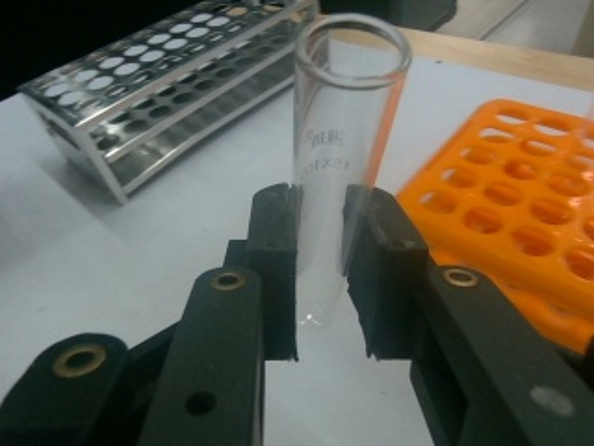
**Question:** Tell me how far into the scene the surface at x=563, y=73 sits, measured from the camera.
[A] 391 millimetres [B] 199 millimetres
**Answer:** [A] 391 millimetres

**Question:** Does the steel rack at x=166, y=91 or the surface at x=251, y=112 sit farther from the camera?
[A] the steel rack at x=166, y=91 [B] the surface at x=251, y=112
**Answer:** [B] the surface at x=251, y=112

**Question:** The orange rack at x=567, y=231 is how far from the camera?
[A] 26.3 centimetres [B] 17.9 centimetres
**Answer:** [B] 17.9 centimetres

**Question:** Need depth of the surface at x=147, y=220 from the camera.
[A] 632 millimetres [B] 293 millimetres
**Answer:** [B] 293 millimetres

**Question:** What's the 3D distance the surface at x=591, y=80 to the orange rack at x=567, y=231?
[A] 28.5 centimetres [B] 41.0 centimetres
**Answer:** [A] 28.5 centimetres

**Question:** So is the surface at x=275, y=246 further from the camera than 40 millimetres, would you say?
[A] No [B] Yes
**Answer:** [B] Yes

